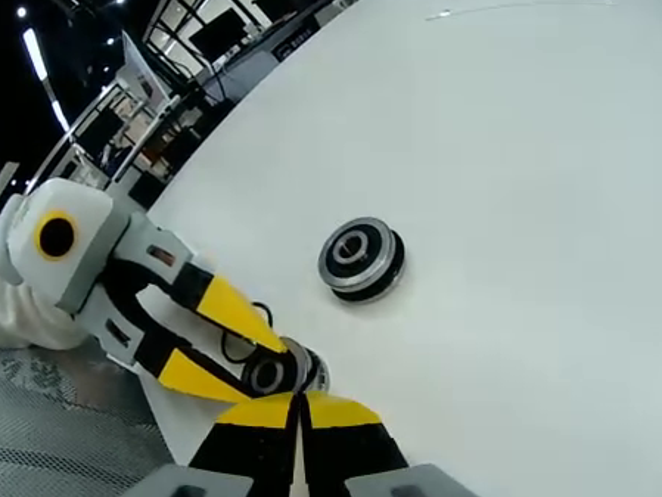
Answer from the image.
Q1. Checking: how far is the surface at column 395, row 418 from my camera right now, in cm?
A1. The surface at column 395, row 418 sits about 11.0cm away.

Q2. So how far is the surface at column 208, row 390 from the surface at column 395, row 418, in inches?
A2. That's roughly 3.4in.

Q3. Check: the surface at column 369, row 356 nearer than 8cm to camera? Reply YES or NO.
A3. NO

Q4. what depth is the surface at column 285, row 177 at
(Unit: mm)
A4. Maybe 281mm.

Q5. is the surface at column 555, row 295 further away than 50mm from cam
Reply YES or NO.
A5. YES

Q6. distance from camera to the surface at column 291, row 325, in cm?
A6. The surface at column 291, row 325 sits about 17.1cm away.

